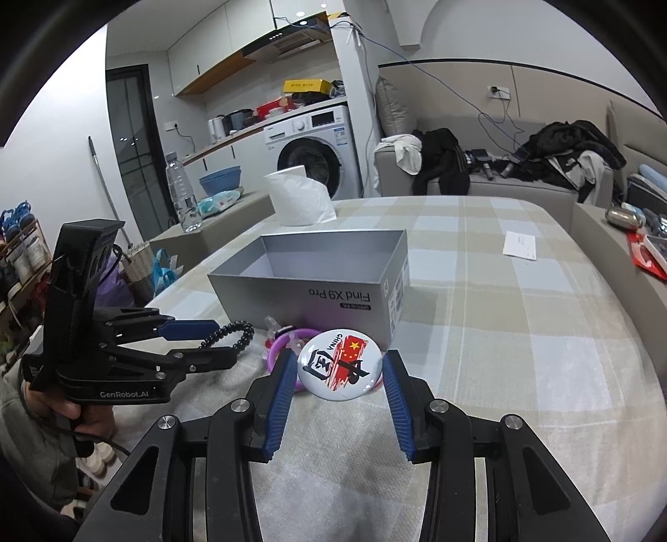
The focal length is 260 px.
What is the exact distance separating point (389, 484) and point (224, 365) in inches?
5.65

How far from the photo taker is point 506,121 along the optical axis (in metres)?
1.173

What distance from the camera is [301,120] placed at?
1.342 meters

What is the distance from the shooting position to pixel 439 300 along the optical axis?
24.0cm

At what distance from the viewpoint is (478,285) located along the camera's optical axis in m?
0.246

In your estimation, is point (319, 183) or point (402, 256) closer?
point (402, 256)

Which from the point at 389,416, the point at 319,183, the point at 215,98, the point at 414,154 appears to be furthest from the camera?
the point at 215,98

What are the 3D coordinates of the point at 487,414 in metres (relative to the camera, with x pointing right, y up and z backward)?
(0.095, -0.080, -0.132)

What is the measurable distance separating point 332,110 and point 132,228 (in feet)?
4.668

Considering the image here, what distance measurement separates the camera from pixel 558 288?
0.208 metres

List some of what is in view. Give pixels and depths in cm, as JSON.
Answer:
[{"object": "round badge", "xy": [339, 365], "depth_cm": 11.7}]

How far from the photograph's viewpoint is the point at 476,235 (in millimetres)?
347

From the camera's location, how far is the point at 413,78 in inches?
52.59

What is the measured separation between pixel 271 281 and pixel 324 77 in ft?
7.221

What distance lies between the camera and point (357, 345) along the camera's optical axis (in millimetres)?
125

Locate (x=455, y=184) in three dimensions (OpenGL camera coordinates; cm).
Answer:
(55.2, 50.9, -107.7)

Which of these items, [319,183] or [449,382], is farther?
[319,183]

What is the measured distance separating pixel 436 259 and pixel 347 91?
4.667ft
